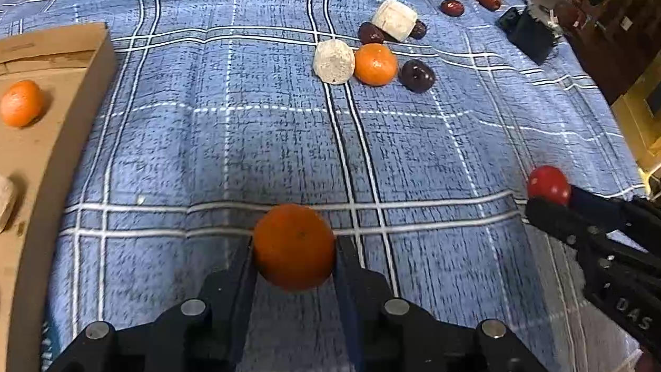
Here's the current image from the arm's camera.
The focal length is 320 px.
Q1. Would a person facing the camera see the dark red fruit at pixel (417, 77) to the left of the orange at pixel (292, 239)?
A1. yes

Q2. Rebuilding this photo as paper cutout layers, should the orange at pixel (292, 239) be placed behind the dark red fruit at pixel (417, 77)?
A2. no

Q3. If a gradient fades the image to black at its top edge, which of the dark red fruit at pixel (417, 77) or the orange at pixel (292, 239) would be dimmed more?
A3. the dark red fruit

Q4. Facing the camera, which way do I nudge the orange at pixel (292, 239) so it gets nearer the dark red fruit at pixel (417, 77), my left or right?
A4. left

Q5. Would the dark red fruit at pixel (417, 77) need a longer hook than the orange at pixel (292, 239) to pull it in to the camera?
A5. yes

